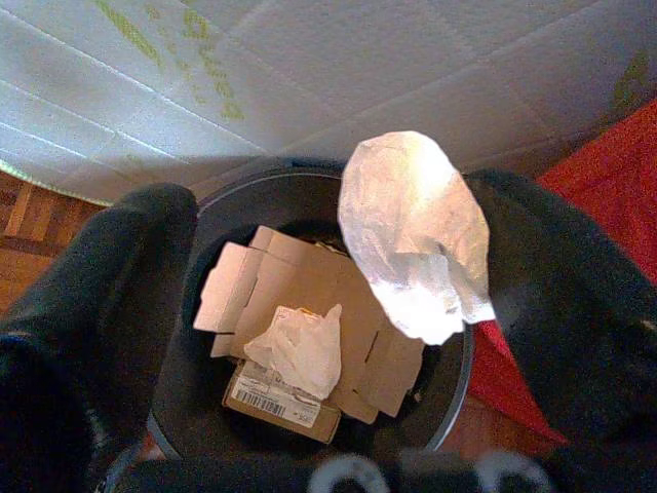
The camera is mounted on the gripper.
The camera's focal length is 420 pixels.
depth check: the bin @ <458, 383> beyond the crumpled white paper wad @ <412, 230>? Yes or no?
yes
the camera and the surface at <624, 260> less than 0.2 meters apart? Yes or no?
yes
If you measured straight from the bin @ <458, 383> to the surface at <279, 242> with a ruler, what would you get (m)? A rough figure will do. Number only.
0.22
